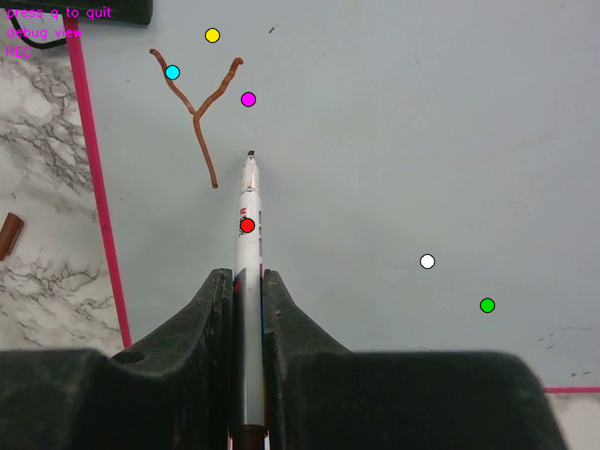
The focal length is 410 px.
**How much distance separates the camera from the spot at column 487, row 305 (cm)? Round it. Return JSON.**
{"result_cm": 28}

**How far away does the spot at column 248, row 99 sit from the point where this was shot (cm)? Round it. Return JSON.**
{"result_cm": 19}

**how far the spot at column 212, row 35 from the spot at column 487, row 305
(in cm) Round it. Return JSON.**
{"result_cm": 24}

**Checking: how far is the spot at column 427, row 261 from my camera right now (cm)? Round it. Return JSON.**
{"result_cm": 26}

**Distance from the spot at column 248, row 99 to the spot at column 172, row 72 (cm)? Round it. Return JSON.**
{"result_cm": 4}

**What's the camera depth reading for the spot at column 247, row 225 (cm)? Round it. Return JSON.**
{"result_cm": 16}

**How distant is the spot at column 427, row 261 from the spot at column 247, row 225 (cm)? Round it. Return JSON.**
{"result_cm": 14}

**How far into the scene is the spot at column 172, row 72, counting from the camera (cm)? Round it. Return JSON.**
{"result_cm": 18}

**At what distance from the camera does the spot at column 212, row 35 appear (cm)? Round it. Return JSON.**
{"result_cm": 18}

